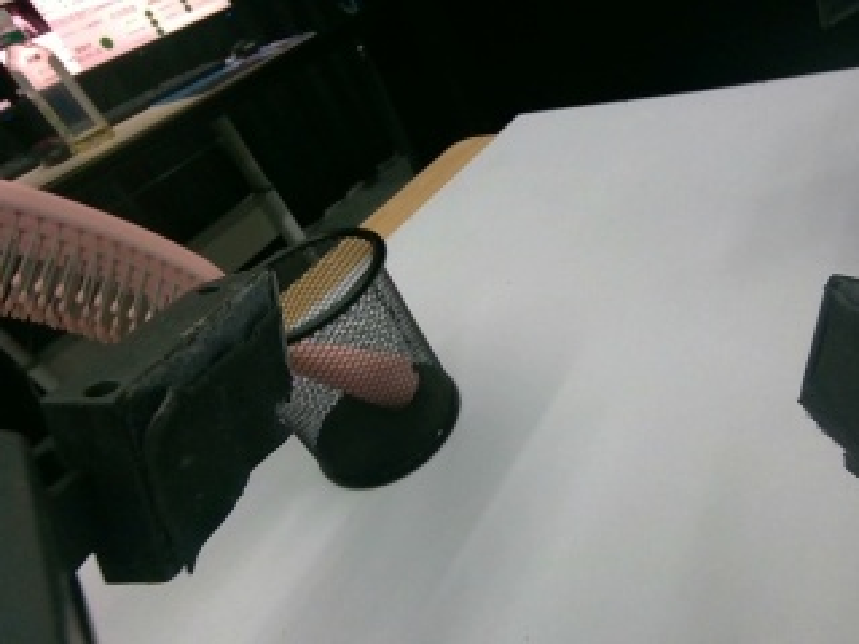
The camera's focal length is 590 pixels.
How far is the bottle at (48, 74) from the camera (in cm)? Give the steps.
Physical span ≈ 8.2 cm
Edges: (25, 92), (61, 65)
Apparent span = √((61 - 25)² + (92 - 65)²) = 45 px
Depth = focal length · physical span / apparent span = 590 · 8.2 / 45 = 107.5 cm
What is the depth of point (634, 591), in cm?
20.5
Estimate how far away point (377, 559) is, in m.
0.254
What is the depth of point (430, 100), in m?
1.516
